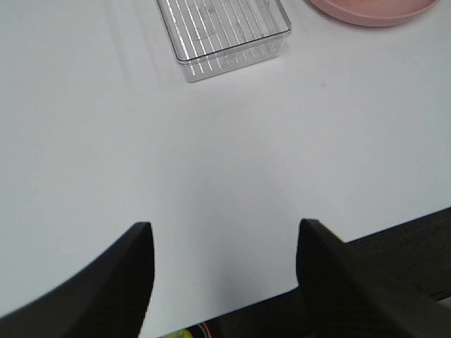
Relative to the jaws, the side-to-side position of the pink plate at pixel (x=371, y=13) is 0.189 meters to the right.
From the viewpoint of this photo, the pink plate at pixel (x=371, y=13) is 0.438 meters away.
In the gripper frame, the vertical correction needed to align with the pink plate at pixel (x=371, y=13) is 0.080 meters up.
